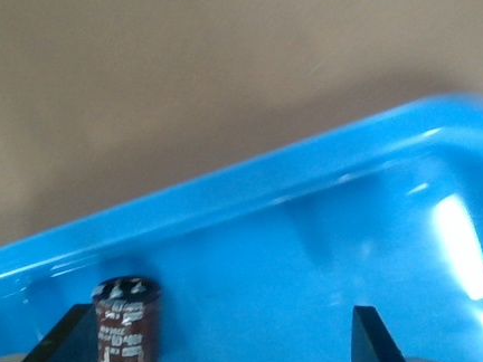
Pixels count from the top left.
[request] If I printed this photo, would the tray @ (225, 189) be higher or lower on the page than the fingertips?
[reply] Higher.
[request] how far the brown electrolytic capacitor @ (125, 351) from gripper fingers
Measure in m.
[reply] 0.049 meters.
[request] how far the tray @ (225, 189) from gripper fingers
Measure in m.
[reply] 0.054 meters.
